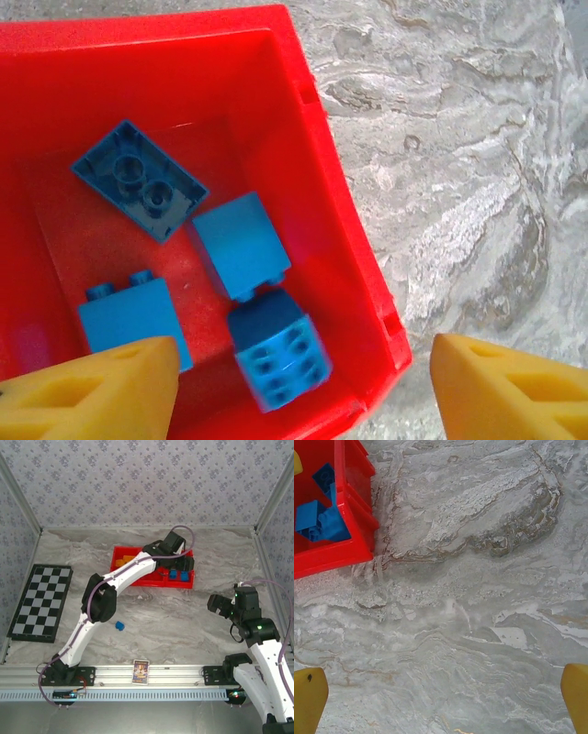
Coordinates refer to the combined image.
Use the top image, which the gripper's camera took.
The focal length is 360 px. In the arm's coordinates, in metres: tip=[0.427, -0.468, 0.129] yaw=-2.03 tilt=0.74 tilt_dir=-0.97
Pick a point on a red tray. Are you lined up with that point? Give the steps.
Red tray: pixel (354, 229)
Going straight down, the gripper lands at: (240, 328)
Gap right in the image: about 0.028 m
Gap up in the image: about 0.037 m
Image right, in the arm's axes = (cos(yaw), sin(yaw)) = (cos(-2.03), sin(-2.03)) = (-0.443, -0.896)
Image up, in the arm's axes = (-sin(yaw), cos(yaw)) = (0.896, -0.443)
Move = gap right * image right + gap up * image up = 0.028 * (-0.443, -0.896) + 0.037 * (0.896, -0.443) = (0.021, -0.041) m
Goal = tip + move = (0.427, -0.468) + (0.021, -0.041) = (0.448, -0.509) m
Distance to move = sqrt(0.021^2 + (-0.041)^2) = 0.046 m
Lined up (within 0.02 m)? 0.046 >= 0.02, so no
